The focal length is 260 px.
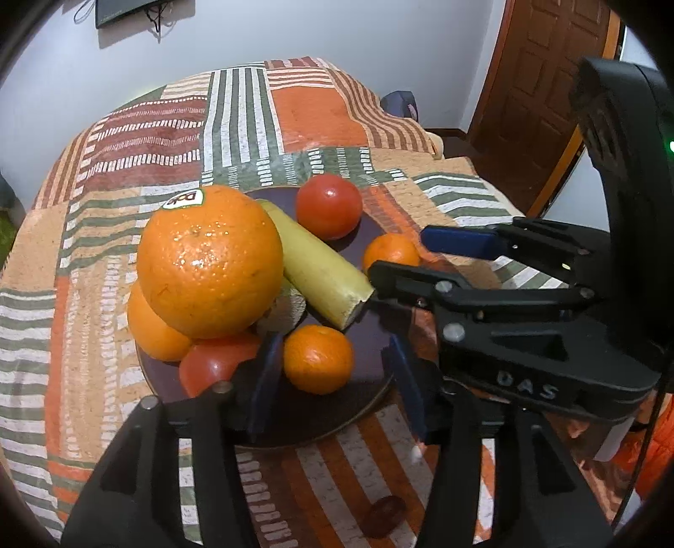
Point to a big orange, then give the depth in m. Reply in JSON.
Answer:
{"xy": [209, 262], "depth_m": 0.082}

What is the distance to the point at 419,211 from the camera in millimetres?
225

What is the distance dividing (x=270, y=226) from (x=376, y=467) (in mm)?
131

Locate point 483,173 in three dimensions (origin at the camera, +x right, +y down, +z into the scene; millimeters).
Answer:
(1003, -681, 1493)

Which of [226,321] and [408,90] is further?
[408,90]

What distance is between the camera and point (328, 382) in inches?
4.47

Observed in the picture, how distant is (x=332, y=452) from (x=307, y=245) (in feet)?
0.387

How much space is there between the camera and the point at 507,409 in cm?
6.1

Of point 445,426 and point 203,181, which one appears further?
point 203,181

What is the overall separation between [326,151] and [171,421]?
31.2 centimetres

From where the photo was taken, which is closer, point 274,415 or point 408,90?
point 274,415

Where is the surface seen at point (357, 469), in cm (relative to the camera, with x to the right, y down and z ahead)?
(1.0, 10.3, 10.6)

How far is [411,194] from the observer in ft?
0.785

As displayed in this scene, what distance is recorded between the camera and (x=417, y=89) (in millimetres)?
1280

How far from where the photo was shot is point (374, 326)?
15.3 cm

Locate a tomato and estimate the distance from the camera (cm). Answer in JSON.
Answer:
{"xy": [211, 367], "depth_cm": 9.9}

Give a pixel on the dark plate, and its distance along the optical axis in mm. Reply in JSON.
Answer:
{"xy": [344, 402], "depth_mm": 124}

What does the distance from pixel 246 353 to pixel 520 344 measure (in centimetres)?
10.8

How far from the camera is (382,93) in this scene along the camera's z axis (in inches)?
47.93

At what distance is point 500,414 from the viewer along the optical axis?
0.199 feet
